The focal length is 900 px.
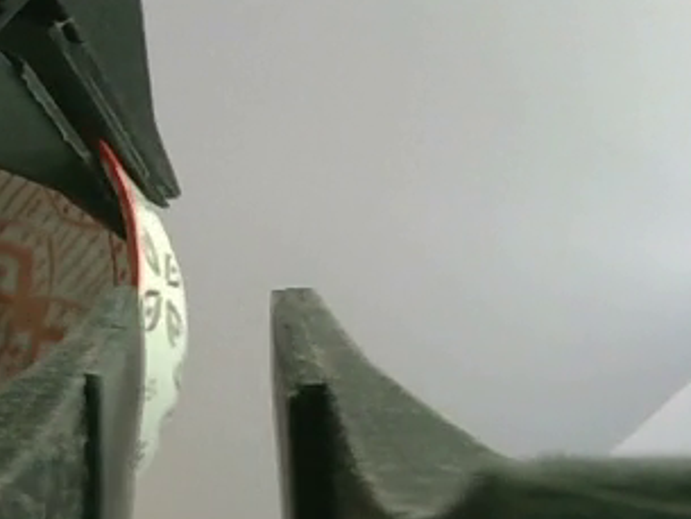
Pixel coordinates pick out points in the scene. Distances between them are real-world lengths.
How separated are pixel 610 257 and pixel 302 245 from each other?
11.27 inches

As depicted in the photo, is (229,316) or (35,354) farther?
(229,316)

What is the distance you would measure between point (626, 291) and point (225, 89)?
0.40 m

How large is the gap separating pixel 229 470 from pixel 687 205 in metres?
0.48

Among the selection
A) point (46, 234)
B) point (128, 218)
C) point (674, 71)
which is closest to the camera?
point (128, 218)

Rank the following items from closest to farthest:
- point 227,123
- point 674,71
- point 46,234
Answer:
point 46,234
point 227,123
point 674,71

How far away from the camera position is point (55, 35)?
0.17 metres

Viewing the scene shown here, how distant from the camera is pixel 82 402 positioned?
94 millimetres

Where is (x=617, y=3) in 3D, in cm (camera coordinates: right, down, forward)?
(24.2, -23.0, 81.2)

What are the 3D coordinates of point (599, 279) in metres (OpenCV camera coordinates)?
(0.219, 0.016, 0.812)

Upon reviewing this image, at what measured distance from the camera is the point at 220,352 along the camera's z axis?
2.256 feet

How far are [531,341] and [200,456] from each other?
0.30m

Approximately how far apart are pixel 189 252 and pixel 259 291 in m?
0.06

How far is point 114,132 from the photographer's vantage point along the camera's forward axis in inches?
7.72

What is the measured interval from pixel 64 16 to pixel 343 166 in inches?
21.94

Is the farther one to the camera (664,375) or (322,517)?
(664,375)

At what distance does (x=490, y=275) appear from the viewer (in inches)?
30.42

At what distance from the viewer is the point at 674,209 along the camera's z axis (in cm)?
83.9

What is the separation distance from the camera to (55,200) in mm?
233

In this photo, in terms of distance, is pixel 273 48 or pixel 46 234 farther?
pixel 273 48

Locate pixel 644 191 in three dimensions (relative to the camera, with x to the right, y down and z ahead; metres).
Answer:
(0.265, -0.062, 0.827)

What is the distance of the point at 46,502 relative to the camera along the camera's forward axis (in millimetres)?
71

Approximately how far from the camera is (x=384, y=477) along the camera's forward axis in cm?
7.3
